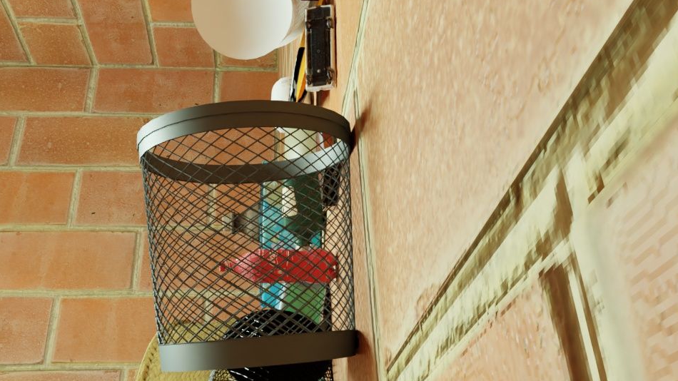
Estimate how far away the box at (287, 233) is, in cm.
101.1
